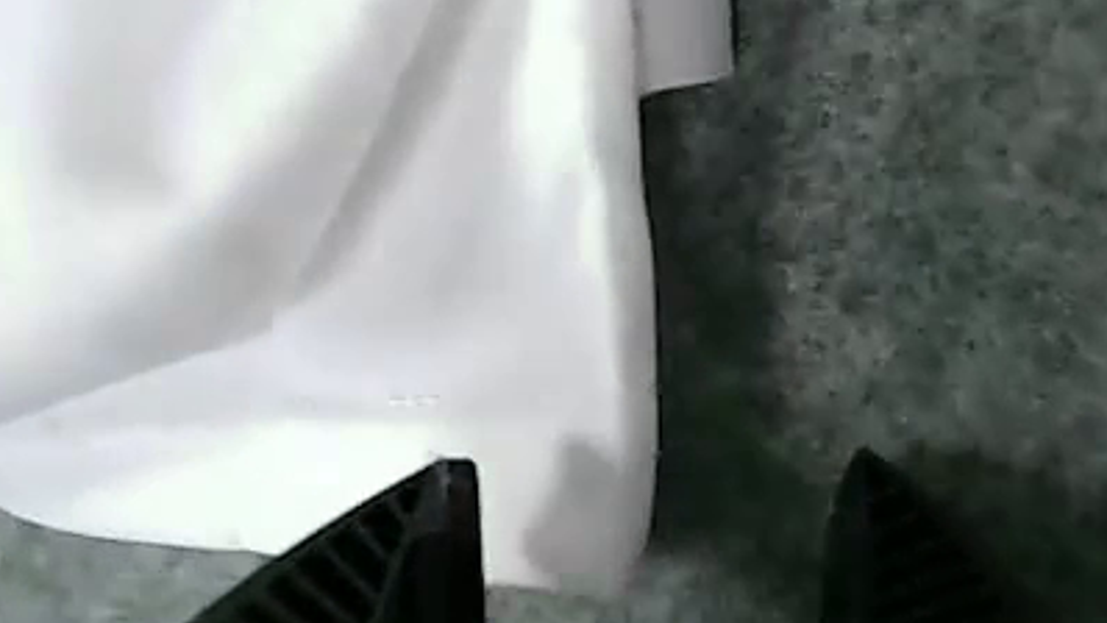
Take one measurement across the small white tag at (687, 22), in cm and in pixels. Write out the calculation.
True size: about 1.2 cm
Opposite edges: (636, 24), (733, 21)
Size in the image = sqrt((733 - 636)^2 + (24 - 21)^2) = 97 px
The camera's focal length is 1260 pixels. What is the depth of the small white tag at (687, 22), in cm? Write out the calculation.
Distance from the camera = focal length * true size / size in the image = 1260 * 1.2 / 97 = 15.6 cm
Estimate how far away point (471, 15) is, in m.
0.165
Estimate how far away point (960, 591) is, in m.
0.106
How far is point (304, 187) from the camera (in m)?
0.174
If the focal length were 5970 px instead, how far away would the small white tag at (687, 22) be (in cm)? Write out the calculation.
Distance from the camera = focal length * true size / size in the image = 5970 * 1.2 / 97 = 73.9 cm
